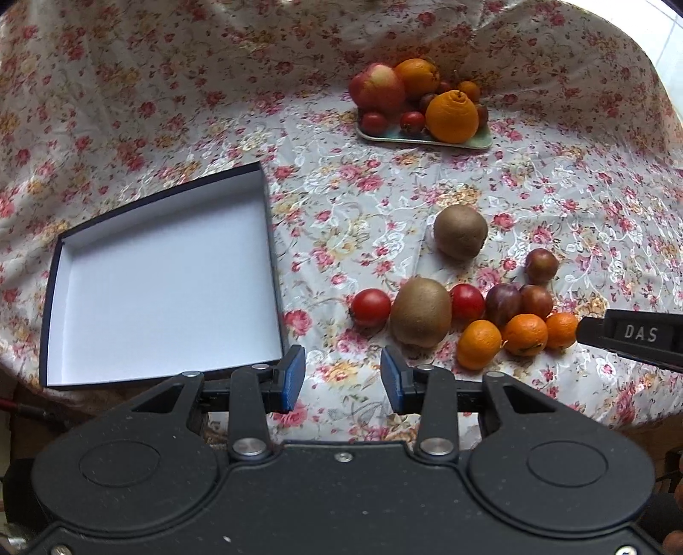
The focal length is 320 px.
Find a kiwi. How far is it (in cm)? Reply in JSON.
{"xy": [421, 309], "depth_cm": 24.8}
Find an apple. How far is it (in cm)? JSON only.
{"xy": [375, 87], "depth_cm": 34.3}
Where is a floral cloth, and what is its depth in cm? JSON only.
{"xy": [124, 100], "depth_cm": 33.9}
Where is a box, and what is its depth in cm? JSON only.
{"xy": [167, 284], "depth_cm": 31.1}
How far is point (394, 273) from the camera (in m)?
0.304
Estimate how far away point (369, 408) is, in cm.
24.4
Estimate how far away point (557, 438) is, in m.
0.054
